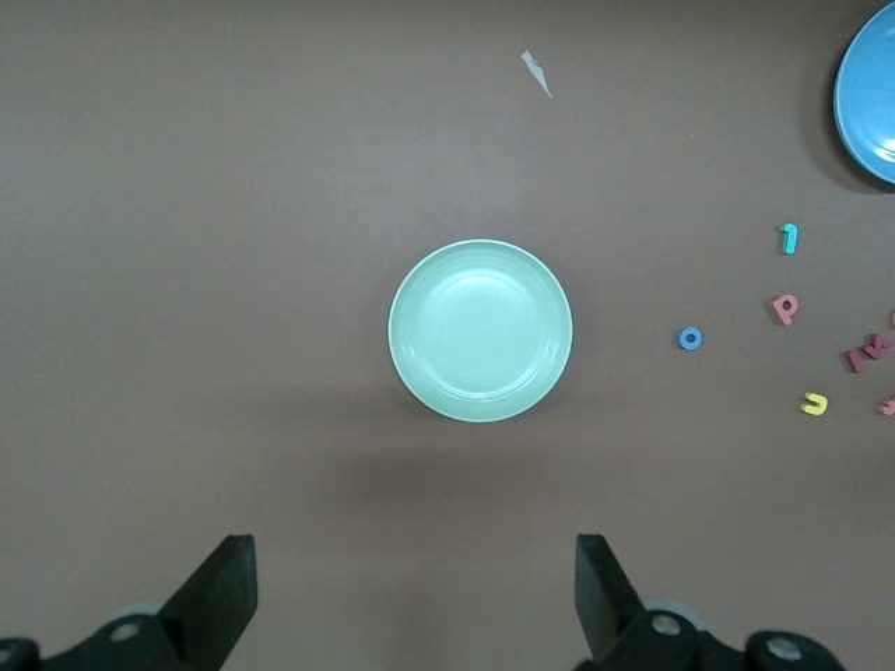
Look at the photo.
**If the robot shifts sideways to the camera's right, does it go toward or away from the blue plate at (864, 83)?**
toward

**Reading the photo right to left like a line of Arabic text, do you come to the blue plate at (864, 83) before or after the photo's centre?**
before

